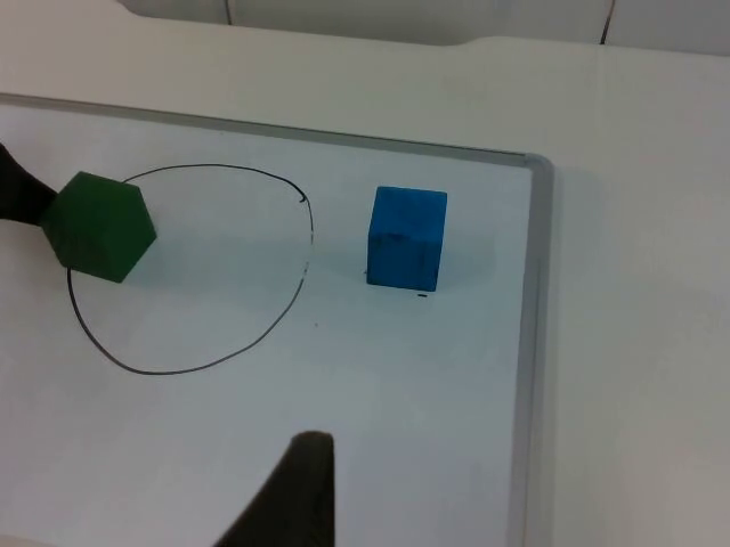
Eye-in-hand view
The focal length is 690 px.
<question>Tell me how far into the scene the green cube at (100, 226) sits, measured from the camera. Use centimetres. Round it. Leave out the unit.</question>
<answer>46</answer>
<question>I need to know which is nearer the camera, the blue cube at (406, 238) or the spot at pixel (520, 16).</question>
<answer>blue cube at (406, 238)</answer>
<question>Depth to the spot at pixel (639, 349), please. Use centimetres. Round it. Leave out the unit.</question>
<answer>45</answer>
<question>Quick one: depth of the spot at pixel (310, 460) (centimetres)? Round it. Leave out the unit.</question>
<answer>10</answer>
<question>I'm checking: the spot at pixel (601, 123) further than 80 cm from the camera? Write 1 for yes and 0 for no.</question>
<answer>0</answer>
